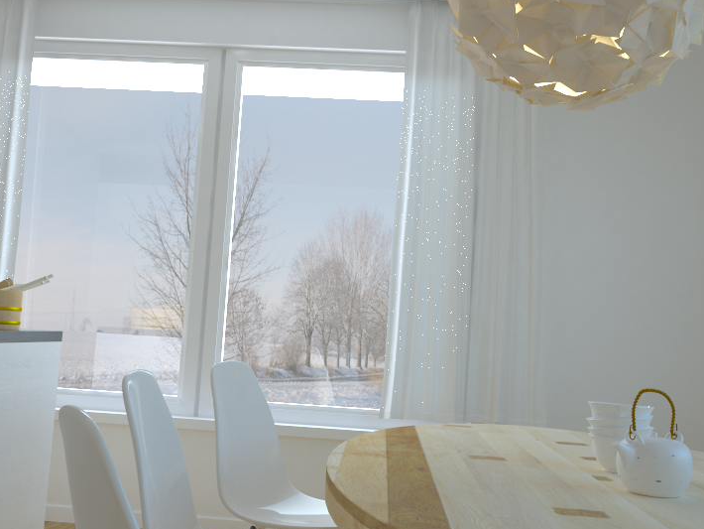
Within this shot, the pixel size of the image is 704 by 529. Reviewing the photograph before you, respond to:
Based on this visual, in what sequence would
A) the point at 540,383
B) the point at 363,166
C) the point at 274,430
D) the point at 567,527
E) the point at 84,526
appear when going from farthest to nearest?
the point at 363,166 > the point at 540,383 > the point at 274,430 > the point at 567,527 > the point at 84,526

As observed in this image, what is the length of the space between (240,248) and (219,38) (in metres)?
1.10

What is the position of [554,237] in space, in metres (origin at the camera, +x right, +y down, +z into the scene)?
(1.00, -0.13, 4.38)

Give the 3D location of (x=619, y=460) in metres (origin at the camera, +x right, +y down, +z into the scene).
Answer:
(0.55, 0.40, 1.83)

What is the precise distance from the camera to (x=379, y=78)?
15.0 ft

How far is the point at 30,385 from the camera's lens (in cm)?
311

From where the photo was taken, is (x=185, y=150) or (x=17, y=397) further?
(x=185, y=150)

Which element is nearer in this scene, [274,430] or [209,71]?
[274,430]

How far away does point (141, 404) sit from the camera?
1.99m

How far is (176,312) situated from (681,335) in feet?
8.25

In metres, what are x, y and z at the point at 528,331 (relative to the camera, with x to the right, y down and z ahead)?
(0.85, 0.32, 4.28)

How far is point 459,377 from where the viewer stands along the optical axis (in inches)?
166

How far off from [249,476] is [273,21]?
8.55ft

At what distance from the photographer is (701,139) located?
4394 mm

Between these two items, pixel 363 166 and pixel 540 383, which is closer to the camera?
pixel 540 383

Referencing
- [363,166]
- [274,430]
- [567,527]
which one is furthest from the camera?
[363,166]

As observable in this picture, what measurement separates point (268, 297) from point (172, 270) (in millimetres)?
521

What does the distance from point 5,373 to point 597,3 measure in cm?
216

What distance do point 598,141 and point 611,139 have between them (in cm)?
6

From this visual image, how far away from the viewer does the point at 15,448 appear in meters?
3.02

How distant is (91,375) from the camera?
4.50 meters

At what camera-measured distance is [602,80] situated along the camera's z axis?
2003mm

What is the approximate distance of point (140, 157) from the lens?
180 inches
